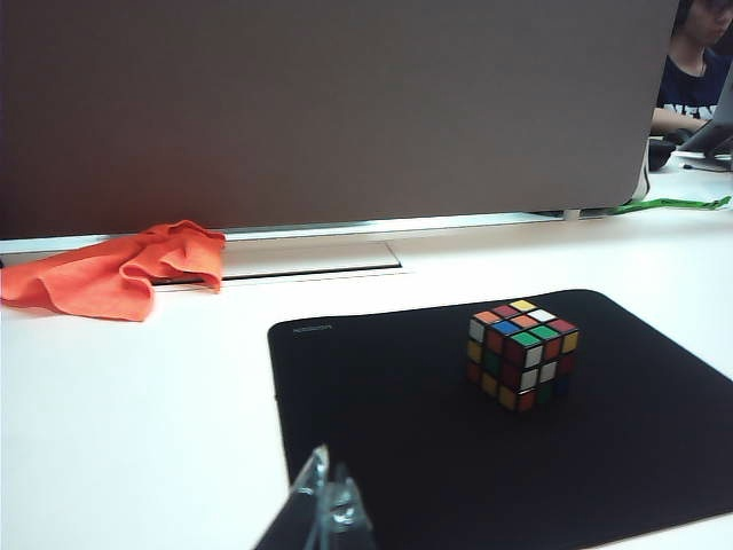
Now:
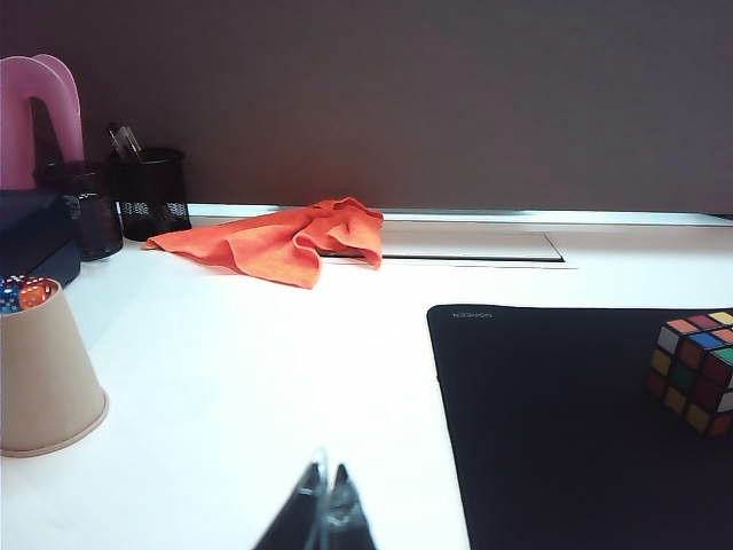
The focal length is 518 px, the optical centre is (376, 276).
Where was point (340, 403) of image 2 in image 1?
[168, 440]
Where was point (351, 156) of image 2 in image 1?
[183, 178]
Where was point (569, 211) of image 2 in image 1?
[407, 219]
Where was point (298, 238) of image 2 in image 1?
[126, 269]
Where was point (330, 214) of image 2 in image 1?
[165, 240]
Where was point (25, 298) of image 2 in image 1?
out of view
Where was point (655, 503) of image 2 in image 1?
[470, 483]
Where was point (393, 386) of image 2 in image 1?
[227, 412]
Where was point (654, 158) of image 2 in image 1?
[473, 166]
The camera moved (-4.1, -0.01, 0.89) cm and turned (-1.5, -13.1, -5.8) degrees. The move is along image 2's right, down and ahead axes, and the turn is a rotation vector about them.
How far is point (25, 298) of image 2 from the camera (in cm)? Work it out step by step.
In image 1: out of view, so can't triangulate
Depth ≈ 32.1 cm
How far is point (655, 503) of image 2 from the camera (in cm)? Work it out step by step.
In image 1: (470, 483)
Lens distortion: small
Without the rotation = (470, 483) rotated by (1.5, 13.1, 5.8) degrees = (575, 496)
Disparity in x = 575 - 655 = -80 px
Pixels from centre = 575 - 376 = 199 px
Depth = (focal length × move right - pixels from centre × move ahead) / disparity = (518 × (-4.1) - 199 × 0.89) / (-80) = (-2123.8 - 177.11) / (-80) = -2300.91 / (-80) = 28.8 cm
